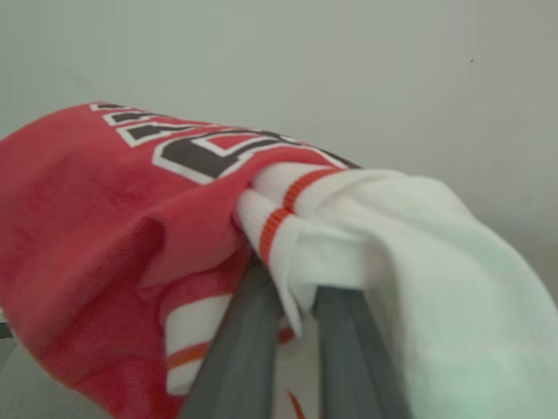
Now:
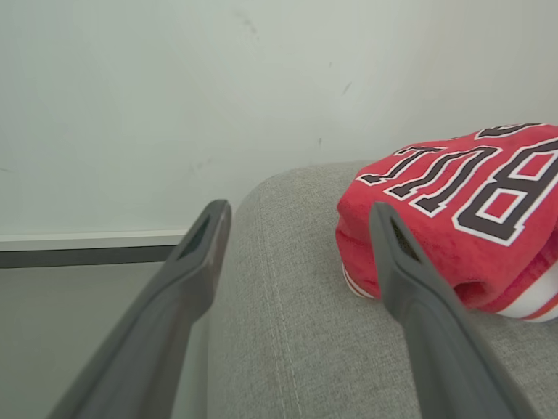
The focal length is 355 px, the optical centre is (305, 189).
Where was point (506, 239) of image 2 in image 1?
moved
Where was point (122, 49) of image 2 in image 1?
out of view
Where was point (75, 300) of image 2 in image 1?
out of view
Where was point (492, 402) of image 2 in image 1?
on the gripper
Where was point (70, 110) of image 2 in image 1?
out of view
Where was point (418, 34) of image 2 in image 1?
[329, 108]
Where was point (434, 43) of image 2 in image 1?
[347, 117]
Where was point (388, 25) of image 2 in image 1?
[294, 99]
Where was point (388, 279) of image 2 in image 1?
on the gripper
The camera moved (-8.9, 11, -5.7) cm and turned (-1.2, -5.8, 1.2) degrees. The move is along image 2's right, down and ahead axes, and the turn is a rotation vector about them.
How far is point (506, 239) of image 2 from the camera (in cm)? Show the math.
In image 1: it moved, so can't triangulate
Depth ≈ 14.4 cm
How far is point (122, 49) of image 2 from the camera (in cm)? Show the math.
In image 1: out of view, so can't triangulate
Depth ≈ 45.5 cm
